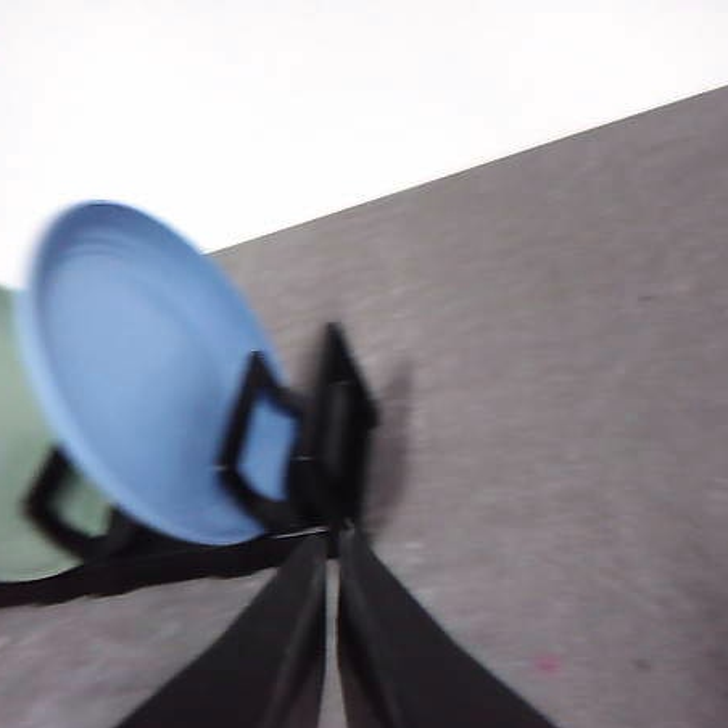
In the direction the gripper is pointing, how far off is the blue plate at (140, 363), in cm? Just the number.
27.9
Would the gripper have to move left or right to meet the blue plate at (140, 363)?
left
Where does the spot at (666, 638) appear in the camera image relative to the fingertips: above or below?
below
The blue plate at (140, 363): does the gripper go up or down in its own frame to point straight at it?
down
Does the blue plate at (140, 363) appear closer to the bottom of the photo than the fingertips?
no
